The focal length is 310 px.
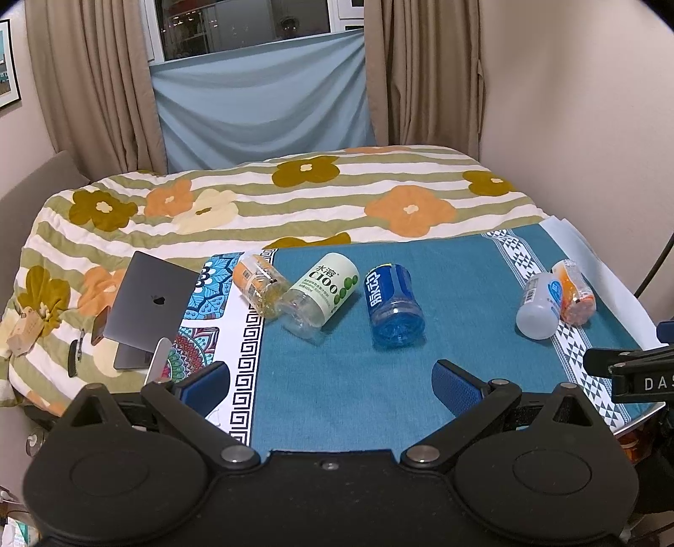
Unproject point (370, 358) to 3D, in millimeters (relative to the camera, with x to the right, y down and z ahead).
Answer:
(46, 80, 367)

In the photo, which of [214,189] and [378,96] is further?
[378,96]

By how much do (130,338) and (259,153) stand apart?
1300mm

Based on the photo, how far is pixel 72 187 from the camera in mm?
1142

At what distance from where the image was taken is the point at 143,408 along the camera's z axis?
0.267 feet

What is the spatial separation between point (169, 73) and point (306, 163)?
0.92 metres

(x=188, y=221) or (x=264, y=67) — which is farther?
(x=264, y=67)

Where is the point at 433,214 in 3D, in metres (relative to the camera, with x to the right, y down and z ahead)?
(0.312, -0.235, 0.903)

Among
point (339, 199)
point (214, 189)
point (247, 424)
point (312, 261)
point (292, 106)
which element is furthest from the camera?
point (292, 106)

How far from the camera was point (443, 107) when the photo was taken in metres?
1.33

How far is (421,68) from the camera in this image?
1187 mm

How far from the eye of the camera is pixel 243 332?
411 mm

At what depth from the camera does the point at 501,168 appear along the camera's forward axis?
123.9cm

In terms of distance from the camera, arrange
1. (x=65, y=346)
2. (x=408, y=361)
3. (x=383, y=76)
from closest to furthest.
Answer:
(x=408, y=361) < (x=65, y=346) < (x=383, y=76)

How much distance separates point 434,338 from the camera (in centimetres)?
37.8

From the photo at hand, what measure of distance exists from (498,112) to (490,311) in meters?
1.24

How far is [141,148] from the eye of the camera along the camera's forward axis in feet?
4.22

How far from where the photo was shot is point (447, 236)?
832 mm

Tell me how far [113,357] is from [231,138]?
1.29 m

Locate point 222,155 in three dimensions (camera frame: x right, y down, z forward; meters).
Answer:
(-0.589, -0.738, 1.523)

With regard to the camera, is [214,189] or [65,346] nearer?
[65,346]

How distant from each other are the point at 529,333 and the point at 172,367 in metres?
0.47

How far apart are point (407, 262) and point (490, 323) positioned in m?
0.17
